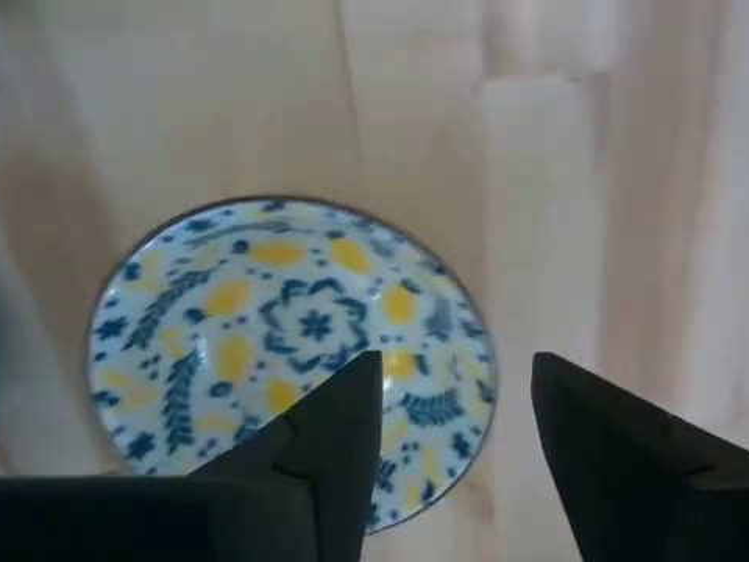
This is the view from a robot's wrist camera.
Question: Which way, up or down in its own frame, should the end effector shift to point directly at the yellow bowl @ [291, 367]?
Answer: down

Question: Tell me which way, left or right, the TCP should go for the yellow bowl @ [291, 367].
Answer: left

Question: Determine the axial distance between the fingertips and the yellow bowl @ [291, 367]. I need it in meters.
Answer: 0.073 meters

